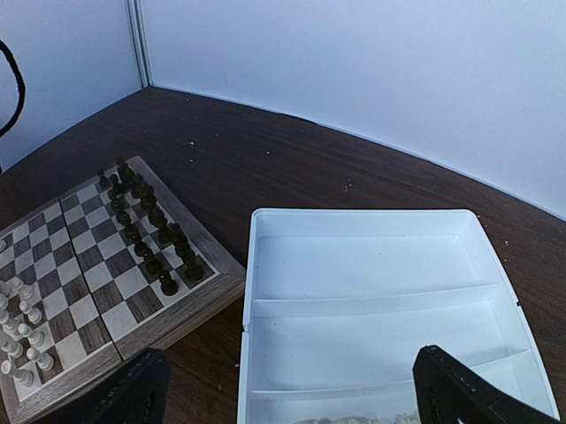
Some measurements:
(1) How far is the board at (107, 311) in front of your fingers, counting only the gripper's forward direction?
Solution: 115 millimetres.
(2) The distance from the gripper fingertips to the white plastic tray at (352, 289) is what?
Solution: 213 millimetres.
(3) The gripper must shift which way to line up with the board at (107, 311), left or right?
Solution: Left.
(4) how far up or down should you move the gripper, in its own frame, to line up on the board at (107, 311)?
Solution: 95 millimetres down.
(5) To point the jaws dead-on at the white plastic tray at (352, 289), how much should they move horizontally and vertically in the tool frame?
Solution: 64 millimetres to the right and 105 millimetres down.
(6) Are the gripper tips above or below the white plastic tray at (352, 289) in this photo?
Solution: Below.
